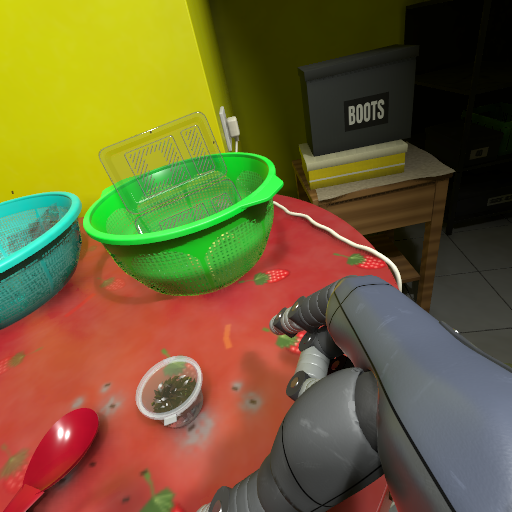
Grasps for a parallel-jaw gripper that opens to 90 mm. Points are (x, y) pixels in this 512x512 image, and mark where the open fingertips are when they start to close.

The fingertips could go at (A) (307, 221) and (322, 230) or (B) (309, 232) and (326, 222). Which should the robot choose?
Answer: B

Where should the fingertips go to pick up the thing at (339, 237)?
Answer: [[309, 231], [324, 223]]

